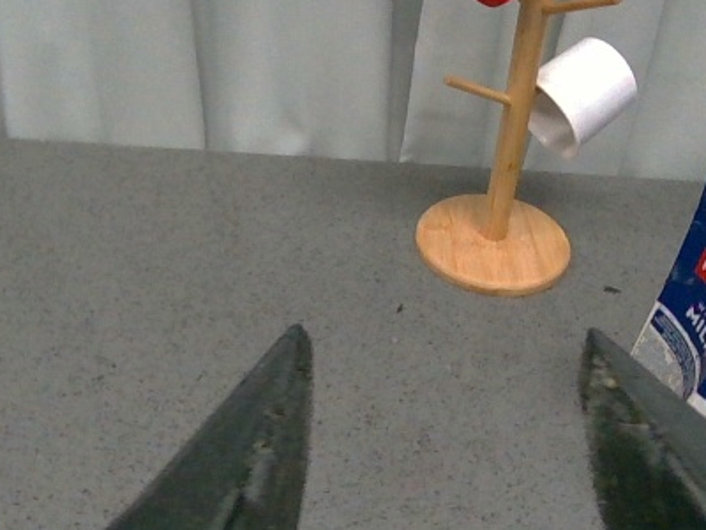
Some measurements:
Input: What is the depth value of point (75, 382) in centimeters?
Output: About 46.5 centimeters.
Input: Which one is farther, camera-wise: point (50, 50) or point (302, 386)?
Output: Point (50, 50), it's more distant.
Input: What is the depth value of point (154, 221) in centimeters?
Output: The camera is 61.3 centimeters from point (154, 221).
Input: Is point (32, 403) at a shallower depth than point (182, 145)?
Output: Yes
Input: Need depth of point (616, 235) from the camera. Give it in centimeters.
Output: I'd say 62.5 centimeters.
